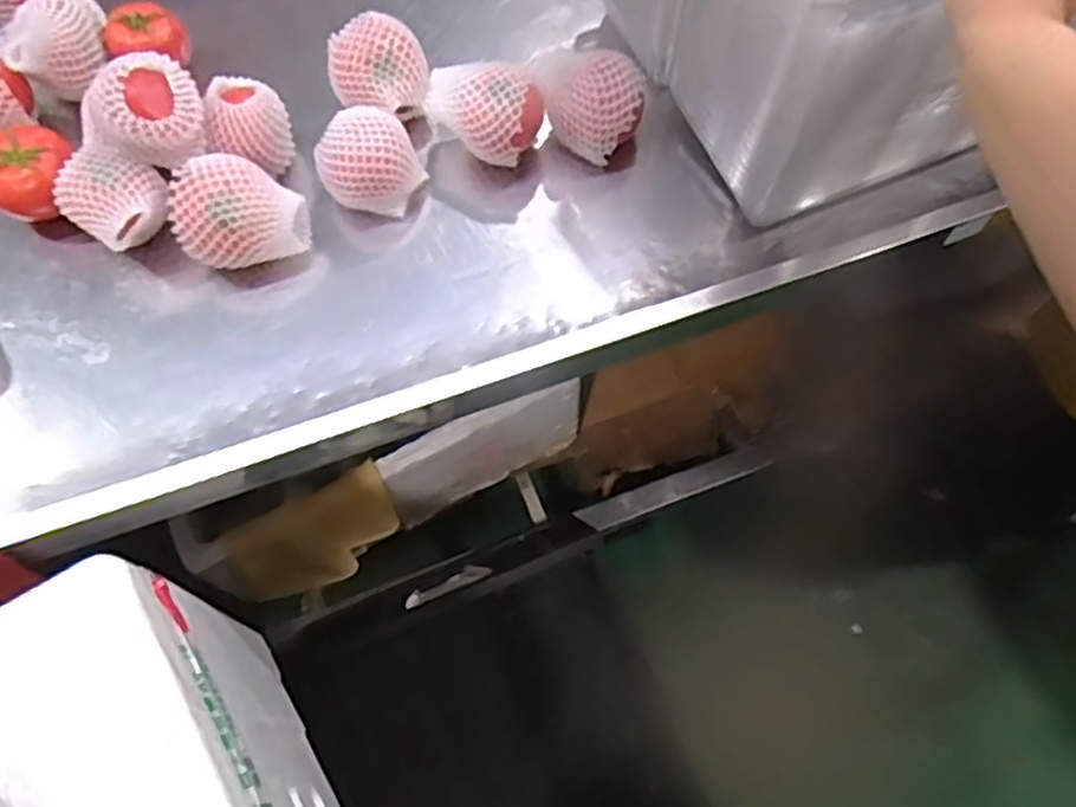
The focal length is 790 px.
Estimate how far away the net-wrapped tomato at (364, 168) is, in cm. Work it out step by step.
Opposite edges: (318, 175), (428, 175)
Physical size: about 9.6 cm
Apparent size = 428 - 318 = 110 px
Depth = focal length * physical size / apparent size = 790 * 9.6 / 110 = 68.9 cm
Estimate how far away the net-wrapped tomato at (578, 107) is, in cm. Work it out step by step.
Opposite edges: (529, 74), (642, 74)
Physical size: about 10.3 cm
Apparent size = 642 - 529 = 113 px
Depth = focal length * physical size / apparent size = 790 * 10.3 / 113 = 72.0 cm
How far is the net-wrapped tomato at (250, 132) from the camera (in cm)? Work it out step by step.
Opposite edges: (263, 83), (264, 169)
Physical size: about 7.6 cm
Apparent size = sqrt((264 - 263)^2 + (169 - 83)^2) = 86 px
Depth = focal length * physical size / apparent size = 790 * 7.6 / 86 = 69.8 cm
